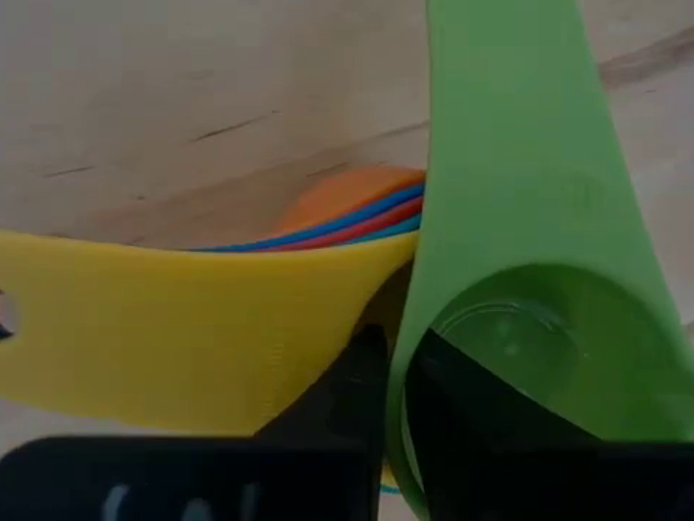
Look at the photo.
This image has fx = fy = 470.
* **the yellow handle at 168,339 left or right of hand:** left
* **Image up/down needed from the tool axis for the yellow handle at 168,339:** up
